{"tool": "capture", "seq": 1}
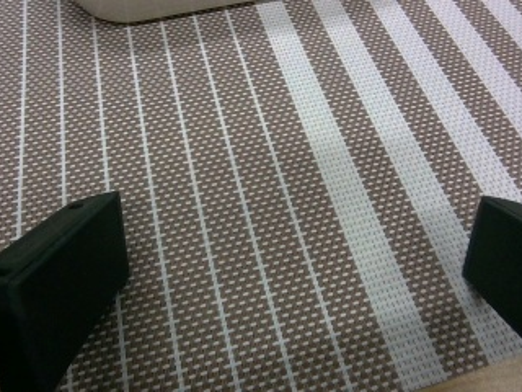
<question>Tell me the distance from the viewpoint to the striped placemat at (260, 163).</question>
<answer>Around 109mm.</answer>
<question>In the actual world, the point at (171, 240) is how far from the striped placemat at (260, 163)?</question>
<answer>Around 35mm.</answer>
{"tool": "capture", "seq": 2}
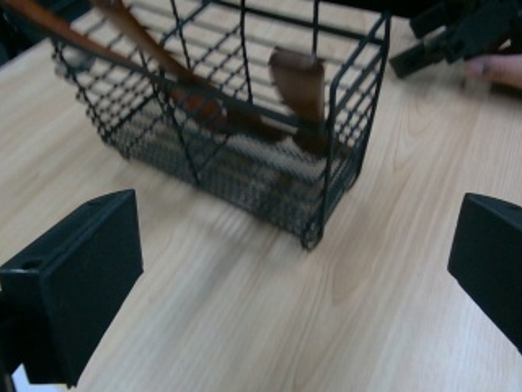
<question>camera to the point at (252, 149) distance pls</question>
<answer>Around 318mm.</answer>
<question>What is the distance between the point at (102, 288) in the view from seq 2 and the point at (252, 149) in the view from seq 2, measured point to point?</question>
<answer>Around 249mm.</answer>
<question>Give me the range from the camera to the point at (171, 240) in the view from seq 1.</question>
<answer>Around 99mm.</answer>
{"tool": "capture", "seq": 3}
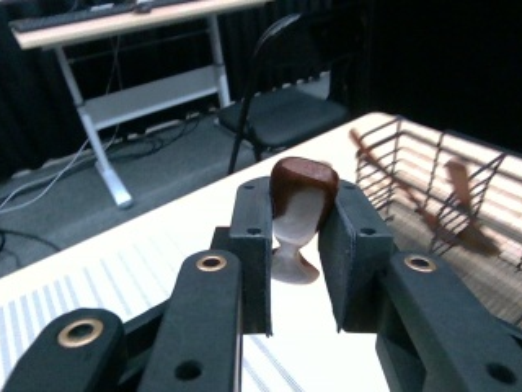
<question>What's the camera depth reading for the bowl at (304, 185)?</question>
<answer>Around 91mm.</answer>
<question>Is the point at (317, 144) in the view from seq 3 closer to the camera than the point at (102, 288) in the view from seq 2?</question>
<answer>No.</answer>
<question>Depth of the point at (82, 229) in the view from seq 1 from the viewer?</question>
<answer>Around 70mm.</answer>
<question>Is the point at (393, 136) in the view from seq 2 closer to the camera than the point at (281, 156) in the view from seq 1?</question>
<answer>No.</answer>
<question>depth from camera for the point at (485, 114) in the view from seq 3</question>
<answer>Around 1407mm.</answer>
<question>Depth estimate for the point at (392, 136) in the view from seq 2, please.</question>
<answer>Around 319mm.</answer>
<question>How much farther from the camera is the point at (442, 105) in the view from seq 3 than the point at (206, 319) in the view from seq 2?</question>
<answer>1304mm.</answer>
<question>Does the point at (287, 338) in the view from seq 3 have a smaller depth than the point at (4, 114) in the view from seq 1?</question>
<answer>No.</answer>
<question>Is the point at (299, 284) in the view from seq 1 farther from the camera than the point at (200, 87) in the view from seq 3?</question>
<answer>No.</answer>
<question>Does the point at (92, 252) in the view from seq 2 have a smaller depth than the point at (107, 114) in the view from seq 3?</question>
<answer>Yes.</answer>
